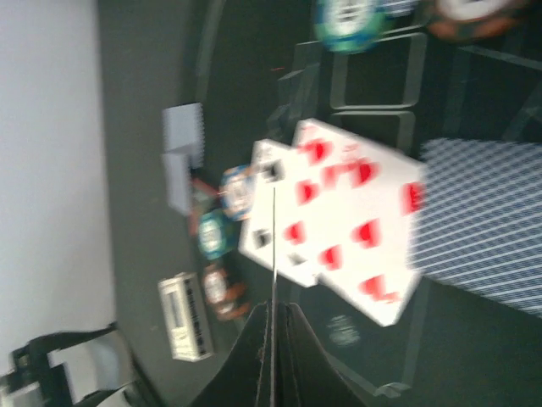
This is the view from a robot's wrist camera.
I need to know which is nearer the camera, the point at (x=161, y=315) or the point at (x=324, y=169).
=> The point at (x=324, y=169).
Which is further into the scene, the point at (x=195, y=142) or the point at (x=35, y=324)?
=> The point at (x=35, y=324).
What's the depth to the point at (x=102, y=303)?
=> About 760 millimetres.
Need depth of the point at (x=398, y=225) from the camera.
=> About 163 millimetres.
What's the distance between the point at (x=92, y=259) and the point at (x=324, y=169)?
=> About 701 millimetres.
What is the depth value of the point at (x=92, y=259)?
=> About 731 millimetres.
